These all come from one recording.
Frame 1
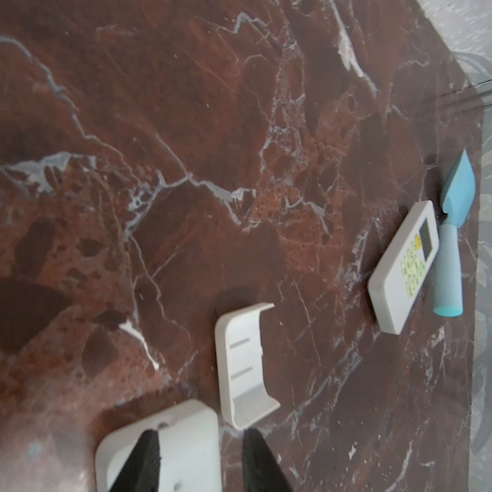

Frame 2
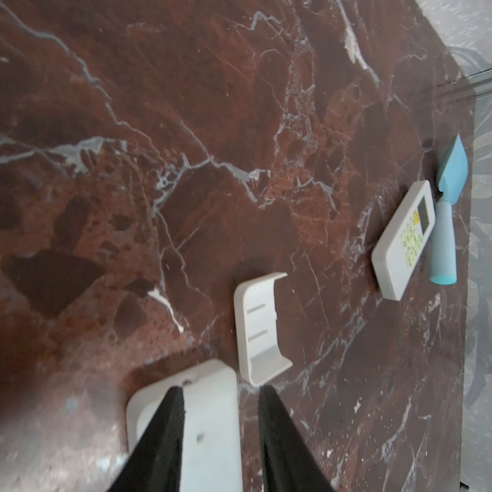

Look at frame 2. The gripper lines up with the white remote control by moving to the right.
